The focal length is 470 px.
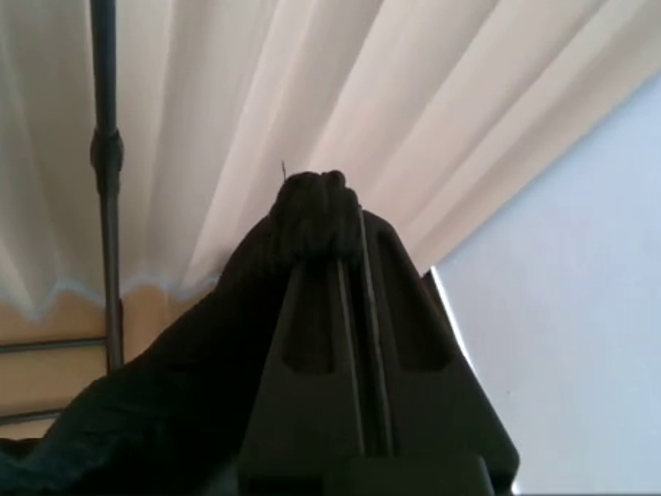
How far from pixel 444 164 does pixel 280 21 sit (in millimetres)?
533

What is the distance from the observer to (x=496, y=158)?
108.9 centimetres

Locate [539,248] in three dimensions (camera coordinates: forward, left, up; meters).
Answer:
(1.200, -0.527, -0.002)

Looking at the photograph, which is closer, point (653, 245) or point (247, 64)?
point (247, 64)

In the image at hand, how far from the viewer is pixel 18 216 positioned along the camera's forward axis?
880 millimetres

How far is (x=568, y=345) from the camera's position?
1.15 m

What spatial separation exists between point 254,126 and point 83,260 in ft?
1.90

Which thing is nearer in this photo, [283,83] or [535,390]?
[283,83]

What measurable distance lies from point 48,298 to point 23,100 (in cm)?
62.5

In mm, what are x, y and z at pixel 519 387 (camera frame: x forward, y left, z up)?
(1291, -513, -381)

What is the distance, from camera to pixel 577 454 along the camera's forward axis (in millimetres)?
1139

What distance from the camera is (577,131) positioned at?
1045 mm

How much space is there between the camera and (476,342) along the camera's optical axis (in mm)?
1436

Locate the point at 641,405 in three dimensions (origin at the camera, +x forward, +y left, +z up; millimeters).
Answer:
(997, -651, -330)

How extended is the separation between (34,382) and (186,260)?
1.460 ft

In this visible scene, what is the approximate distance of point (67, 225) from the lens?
0.98m

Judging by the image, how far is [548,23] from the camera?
2.528 ft

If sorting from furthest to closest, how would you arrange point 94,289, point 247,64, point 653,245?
point 94,289 > point 653,245 > point 247,64

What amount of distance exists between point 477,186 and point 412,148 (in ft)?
0.94

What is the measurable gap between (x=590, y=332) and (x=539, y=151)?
432 mm

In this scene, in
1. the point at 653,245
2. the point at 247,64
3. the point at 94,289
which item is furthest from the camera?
the point at 94,289

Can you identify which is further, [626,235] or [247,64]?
[626,235]

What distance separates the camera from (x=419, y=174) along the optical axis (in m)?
1.07
